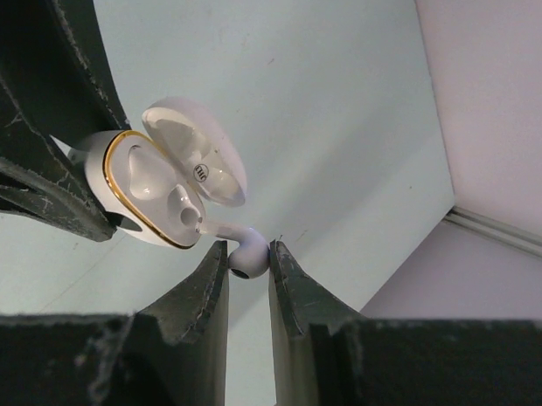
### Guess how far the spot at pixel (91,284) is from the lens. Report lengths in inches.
Approximately 15 inches.

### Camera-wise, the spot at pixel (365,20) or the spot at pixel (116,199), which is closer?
The spot at pixel (116,199), it seems.

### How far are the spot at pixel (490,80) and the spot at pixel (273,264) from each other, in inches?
About 22 inches.

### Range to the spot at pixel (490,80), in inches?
I'd estimate 21 inches.

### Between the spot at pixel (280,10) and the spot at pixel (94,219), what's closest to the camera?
The spot at pixel (94,219).

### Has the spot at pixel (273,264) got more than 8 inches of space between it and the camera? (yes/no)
no

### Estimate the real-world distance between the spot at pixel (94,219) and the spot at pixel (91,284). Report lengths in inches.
approx 12 inches

